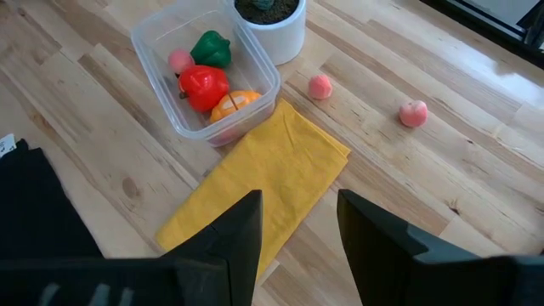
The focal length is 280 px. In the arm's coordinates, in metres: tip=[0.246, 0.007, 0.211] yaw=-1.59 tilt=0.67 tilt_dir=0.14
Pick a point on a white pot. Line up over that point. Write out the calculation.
White pot: pixel (276, 30)
Where the gripper would land: (310, 227)
Error right in the image ≈ -0.032 m
Error up in the image ≈ 0.220 m
Image right, in the arm's axes = (cos(yaw), sin(yaw)) = (cos(-1.59), sin(-1.59)) = (-0.019, -1.000)
Image up, in the arm's axes = (-sin(yaw), cos(yaw)) = (1.000, -0.019)
Move = error right × image right + error up × image up = -0.032 × (-0.019, -1.000) + 0.220 × (1.000, -0.019) = (0.221, 0.028) m
Goal = tip + move = (0.246, 0.007) + (0.221, 0.028) = (0.467, 0.035) m
Length of the move = √(0.221² + 0.028²) = 0.223 m
Lined up to begin with (within 0.02 m)? 0.223 ≥ 0.02, so no
